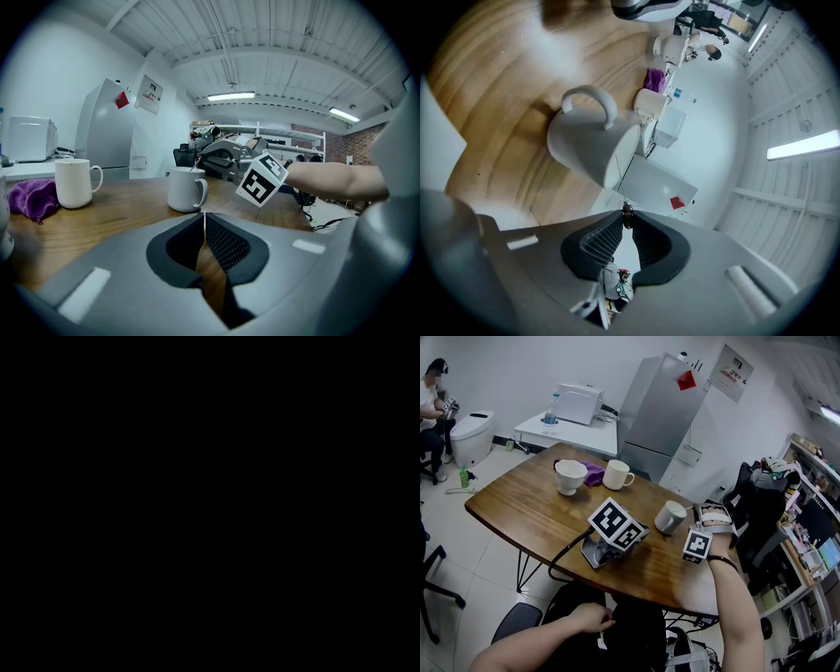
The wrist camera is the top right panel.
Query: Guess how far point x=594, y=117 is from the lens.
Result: Approximately 8 centimeters.
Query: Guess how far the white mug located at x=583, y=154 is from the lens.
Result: Approximately 8 centimeters.
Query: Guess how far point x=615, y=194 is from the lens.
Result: Approximately 142 centimeters.
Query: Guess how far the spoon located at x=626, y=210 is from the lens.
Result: Approximately 11 centimeters.
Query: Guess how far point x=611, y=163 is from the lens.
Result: Approximately 8 centimeters.
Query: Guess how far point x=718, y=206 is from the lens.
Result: Approximately 126 centimeters.
